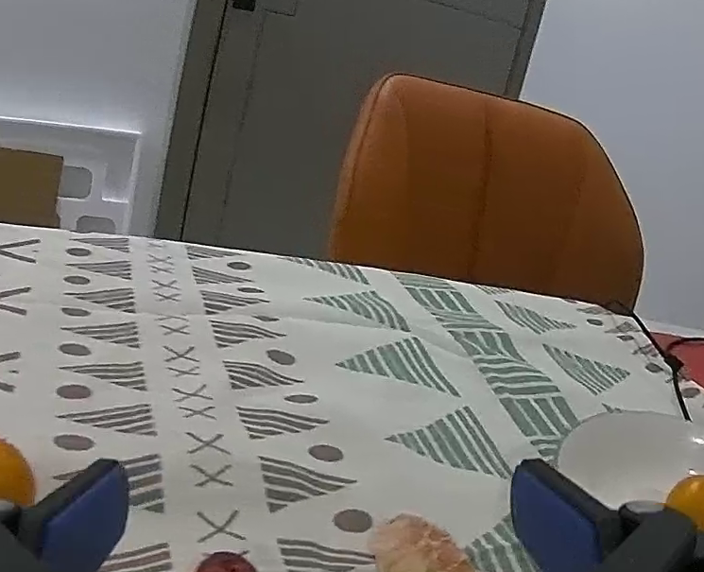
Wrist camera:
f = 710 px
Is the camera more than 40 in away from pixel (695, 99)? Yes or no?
yes

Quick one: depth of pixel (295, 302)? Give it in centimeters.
50.9 cm or so.

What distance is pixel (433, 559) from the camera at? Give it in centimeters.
About 27.8 cm.

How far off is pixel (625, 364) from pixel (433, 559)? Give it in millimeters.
I'd say 344 mm.

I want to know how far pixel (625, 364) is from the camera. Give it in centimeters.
That's 55.7 cm.

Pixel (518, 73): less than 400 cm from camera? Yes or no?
yes

